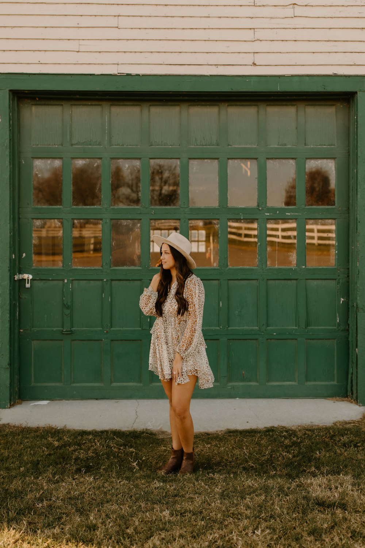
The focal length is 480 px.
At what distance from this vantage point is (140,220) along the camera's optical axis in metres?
5.68

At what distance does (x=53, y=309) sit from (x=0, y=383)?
1.00m

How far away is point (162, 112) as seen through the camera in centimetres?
569

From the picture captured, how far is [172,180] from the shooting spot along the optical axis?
571cm

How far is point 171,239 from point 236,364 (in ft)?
8.38

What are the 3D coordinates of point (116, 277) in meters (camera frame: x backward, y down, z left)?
(-5.65, 0.04, 0.78)

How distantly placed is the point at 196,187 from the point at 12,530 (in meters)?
4.06

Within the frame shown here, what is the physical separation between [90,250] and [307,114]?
121 inches

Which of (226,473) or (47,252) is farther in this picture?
(47,252)

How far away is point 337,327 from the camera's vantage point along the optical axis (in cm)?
569

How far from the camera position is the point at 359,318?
17.9 ft

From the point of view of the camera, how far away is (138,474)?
358 cm

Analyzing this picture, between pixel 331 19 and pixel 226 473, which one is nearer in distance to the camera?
pixel 226 473

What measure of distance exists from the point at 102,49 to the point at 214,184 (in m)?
1.99

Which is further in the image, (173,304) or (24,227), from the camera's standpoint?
(24,227)

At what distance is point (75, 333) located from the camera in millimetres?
5641

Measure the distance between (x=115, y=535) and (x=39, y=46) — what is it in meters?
5.02

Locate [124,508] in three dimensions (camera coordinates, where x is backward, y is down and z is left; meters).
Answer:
(-3.03, 1.49, 0.37)

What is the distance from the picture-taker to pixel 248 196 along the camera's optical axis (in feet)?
18.8

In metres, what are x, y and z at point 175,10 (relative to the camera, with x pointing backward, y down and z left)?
(-5.40, -2.99, 0.08)

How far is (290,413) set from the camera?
516 cm
